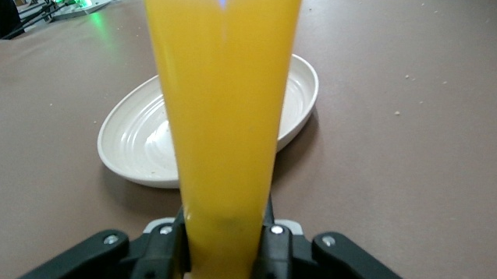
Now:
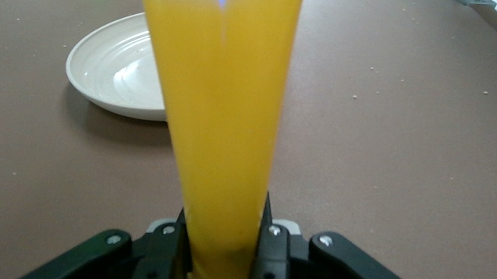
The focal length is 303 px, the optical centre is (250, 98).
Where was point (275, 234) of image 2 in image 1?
on the gripper
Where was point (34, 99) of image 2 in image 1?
[74, 184]
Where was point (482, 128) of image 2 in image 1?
out of view
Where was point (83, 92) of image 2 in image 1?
[116, 171]
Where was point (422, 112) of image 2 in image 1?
[479, 115]
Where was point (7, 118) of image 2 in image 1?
[52, 210]
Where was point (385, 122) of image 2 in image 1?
[440, 136]
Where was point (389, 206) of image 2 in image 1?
[477, 240]
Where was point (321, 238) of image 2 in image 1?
on the gripper
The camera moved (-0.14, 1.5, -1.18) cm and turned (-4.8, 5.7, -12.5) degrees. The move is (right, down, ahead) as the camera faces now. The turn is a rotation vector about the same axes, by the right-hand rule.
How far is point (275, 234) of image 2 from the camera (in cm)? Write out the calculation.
Same point in image 1: it moves with the camera, so can't triangulate
Estimated depth ≈ 11.4 cm
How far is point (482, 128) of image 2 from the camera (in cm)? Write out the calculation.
Same point in image 1: out of view, so can't triangulate
Estimated depth ≈ 22.7 cm
